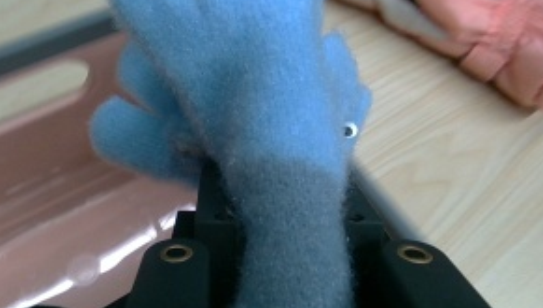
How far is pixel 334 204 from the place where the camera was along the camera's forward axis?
83 millimetres

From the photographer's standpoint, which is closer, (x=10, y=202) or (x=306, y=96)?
(x=306, y=96)

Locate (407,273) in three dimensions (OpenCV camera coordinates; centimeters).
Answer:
(2.3, 2.0, 6.9)

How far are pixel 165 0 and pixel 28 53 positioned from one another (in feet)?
0.22

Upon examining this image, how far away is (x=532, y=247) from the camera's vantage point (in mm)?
243

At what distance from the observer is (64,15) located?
0.26 meters

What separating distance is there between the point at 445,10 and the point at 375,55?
50mm

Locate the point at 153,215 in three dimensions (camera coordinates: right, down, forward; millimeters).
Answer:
(-62, 32, 207)

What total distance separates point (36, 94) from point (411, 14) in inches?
9.84

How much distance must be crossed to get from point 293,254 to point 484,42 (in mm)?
255

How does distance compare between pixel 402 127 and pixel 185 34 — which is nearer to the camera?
pixel 185 34

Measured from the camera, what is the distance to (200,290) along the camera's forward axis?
61 mm

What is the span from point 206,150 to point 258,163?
2.0 cm

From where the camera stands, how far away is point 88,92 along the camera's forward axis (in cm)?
16.3

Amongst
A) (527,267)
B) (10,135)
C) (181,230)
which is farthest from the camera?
(527,267)

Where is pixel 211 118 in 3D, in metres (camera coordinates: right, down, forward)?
(-0.014, -0.008, 0.092)

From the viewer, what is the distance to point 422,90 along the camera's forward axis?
287mm

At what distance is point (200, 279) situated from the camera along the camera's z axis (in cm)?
6.4

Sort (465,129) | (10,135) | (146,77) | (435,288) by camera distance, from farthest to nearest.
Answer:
(465,129) → (10,135) → (146,77) → (435,288)

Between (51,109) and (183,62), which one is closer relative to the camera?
(183,62)

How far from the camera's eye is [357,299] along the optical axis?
79 millimetres

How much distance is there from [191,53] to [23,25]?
8.81 inches

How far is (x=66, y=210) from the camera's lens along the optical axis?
198mm
